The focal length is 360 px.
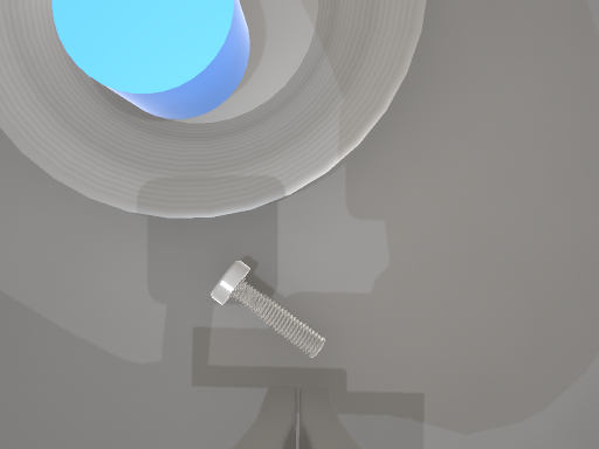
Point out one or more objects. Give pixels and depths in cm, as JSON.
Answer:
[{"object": "cylinder", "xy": [158, 50], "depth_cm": 9.9}, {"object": "bolt", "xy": [267, 309], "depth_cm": 12.1}]

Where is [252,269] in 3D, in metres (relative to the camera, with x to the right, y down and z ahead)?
(-0.017, 0.016, 0.130)

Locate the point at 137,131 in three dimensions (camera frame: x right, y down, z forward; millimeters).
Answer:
(-54, -31, 122)

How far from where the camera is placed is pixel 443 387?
0.425 ft

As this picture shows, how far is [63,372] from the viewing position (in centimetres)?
13.3

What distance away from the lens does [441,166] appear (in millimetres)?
128

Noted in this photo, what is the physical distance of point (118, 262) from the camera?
131 millimetres

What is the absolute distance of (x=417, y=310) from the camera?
0.129 metres

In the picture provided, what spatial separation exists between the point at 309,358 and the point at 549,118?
0.119 metres

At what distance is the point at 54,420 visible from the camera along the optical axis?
133 mm

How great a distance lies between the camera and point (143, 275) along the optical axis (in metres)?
0.131

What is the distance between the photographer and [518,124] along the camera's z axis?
0.416 ft

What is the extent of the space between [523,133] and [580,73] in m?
0.028

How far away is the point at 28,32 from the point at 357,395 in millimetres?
166

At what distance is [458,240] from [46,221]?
5.80 inches
